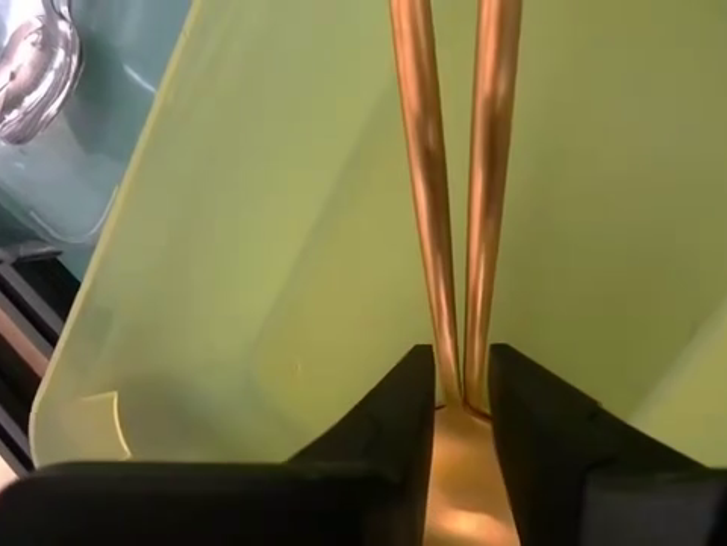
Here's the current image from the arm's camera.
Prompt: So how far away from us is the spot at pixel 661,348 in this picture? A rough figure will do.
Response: I'd say 0.12 meters.

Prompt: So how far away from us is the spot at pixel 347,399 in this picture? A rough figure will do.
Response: I'd say 0.16 meters.

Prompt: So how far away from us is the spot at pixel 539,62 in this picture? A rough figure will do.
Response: I'd say 0.13 meters.

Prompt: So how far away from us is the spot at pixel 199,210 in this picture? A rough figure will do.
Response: I'd say 0.18 meters.

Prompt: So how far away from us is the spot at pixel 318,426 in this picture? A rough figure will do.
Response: I'd say 0.16 meters.

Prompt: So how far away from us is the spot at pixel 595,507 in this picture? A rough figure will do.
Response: I'd say 0.05 meters.

